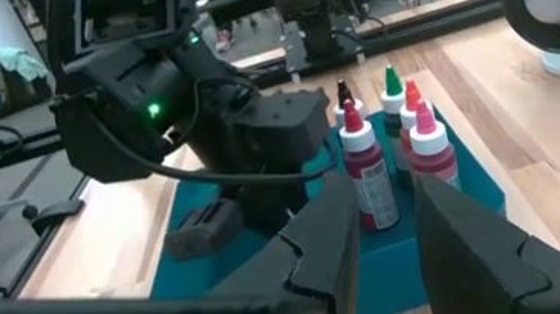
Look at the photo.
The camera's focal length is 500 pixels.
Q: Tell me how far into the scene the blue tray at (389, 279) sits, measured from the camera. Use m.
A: Its depth is about 0.33 metres.
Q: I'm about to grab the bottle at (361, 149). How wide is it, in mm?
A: Around 30 millimetres, I'd say.
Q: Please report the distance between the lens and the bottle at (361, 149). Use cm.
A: Roughly 40 centimetres from the viewpoint.
